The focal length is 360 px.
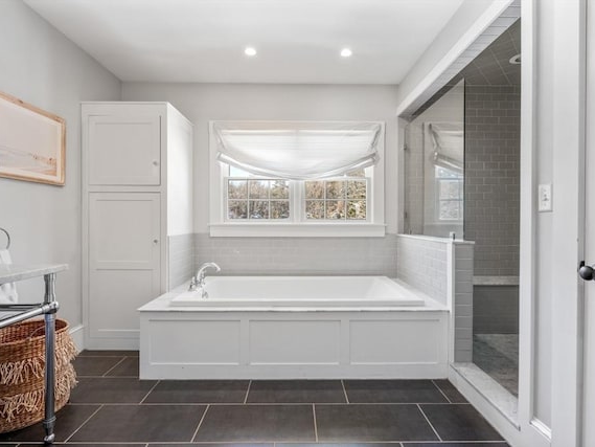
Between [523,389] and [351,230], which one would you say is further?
[351,230]

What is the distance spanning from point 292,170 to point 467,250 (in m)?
1.80

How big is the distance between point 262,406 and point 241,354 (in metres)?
0.43

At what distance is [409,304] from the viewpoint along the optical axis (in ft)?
8.31

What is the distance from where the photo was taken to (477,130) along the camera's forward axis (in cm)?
359

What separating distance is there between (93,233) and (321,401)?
2236 millimetres

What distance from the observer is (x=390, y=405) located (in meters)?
2.16

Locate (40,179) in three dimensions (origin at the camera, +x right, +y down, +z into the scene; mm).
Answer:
(-1752, -299, 2482)

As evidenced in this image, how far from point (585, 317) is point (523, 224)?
0.48 meters

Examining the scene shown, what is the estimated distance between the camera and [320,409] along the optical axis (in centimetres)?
210

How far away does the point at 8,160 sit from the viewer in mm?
2201

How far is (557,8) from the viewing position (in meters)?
1.45

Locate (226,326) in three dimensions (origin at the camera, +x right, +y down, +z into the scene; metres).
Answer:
(-0.49, 0.70, 2.49)

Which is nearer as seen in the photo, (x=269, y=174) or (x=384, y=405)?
(x=384, y=405)

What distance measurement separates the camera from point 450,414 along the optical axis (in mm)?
2064

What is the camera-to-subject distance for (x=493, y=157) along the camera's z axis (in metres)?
3.55

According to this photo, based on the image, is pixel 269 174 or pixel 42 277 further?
pixel 269 174

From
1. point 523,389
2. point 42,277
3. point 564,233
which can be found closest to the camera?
point 564,233

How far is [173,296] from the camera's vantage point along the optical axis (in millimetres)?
2836

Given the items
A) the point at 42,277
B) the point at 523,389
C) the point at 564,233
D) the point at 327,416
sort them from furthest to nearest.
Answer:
1. the point at 42,277
2. the point at 327,416
3. the point at 523,389
4. the point at 564,233

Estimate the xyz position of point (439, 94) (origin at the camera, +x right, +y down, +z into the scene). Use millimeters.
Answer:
(1188, -1074, 3028)

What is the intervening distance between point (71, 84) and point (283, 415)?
2.88m

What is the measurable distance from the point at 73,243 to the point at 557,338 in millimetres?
3210
